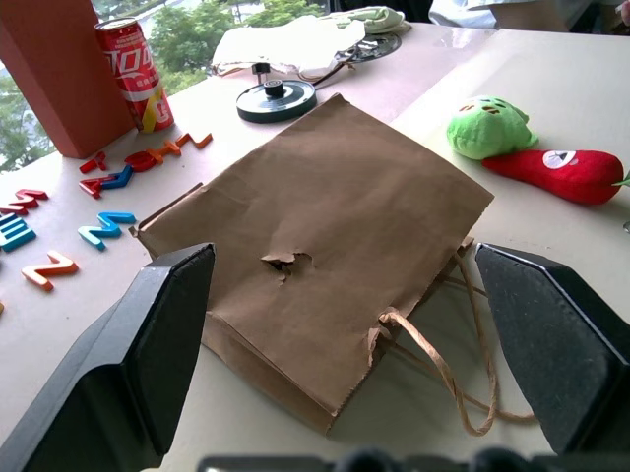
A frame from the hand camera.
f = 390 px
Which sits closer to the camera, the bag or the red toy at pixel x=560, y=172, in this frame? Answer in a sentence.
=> Of the bag and the red toy at pixel x=560, y=172, nearest the camera position is the bag.
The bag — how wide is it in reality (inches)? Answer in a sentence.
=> The span of the bag from edge to edge is 5.6 inches.
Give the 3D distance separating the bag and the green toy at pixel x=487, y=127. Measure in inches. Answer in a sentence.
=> The 3D distance between the bag and the green toy at pixel x=487, y=127 comes to 8.9 inches.
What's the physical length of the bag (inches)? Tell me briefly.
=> At full length, the bag measures close to 7.9 inches.
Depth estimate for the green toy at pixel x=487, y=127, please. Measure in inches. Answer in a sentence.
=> From the viewpoint of this photo, the green toy at pixel x=487, y=127 is 14.1 inches away.
